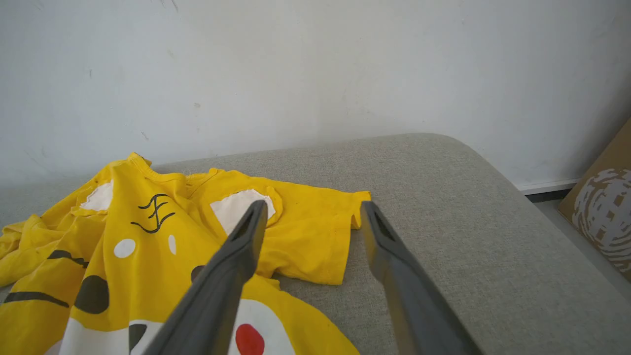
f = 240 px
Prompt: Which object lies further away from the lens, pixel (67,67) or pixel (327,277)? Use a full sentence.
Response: From the camera's viewpoint, the farther of pixel (67,67) and pixel (327,277) is pixel (67,67).

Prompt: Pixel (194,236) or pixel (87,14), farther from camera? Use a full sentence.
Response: Of the pair pixel (194,236) and pixel (87,14), the one farther out is pixel (87,14).

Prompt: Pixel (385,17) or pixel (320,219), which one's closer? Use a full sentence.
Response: Between pixel (320,219) and pixel (385,17), the one more in the foreground is pixel (320,219).

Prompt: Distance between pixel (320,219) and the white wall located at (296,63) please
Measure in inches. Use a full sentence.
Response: From pixel (320,219) to the white wall located at (296,63) it is 11.0 inches.

